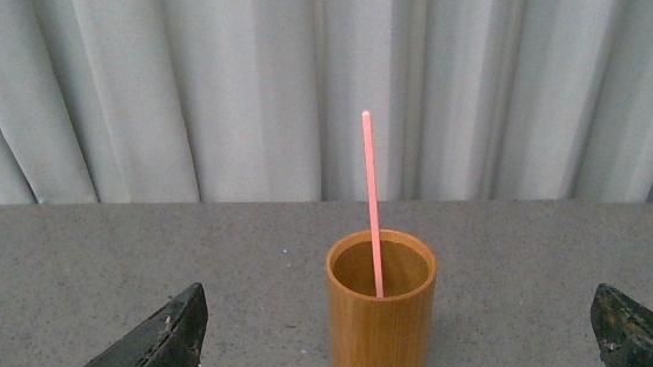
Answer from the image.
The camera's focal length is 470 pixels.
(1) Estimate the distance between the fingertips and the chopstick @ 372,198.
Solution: 27.7 cm
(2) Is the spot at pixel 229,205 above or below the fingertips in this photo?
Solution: above
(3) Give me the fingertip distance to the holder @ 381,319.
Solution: 23.8 cm
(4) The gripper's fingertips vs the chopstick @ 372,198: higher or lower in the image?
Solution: lower
